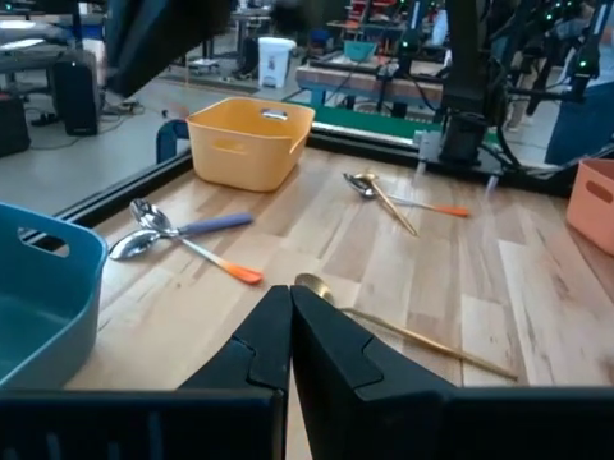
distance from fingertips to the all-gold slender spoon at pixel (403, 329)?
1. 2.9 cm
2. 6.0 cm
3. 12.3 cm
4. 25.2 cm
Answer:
4
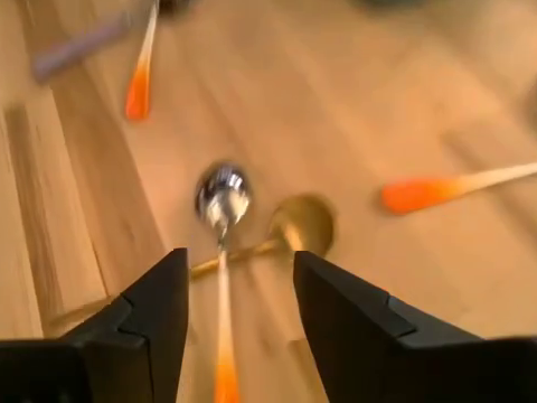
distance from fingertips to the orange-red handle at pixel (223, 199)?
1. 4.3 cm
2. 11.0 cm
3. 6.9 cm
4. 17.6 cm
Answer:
2
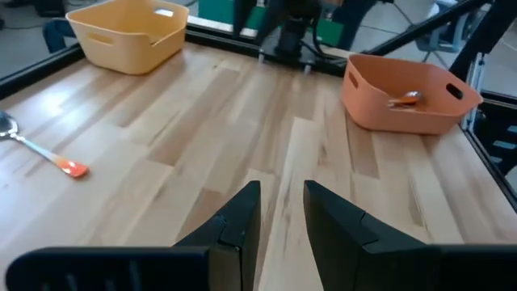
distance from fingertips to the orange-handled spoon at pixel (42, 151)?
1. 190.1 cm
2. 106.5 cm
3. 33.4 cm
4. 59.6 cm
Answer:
3
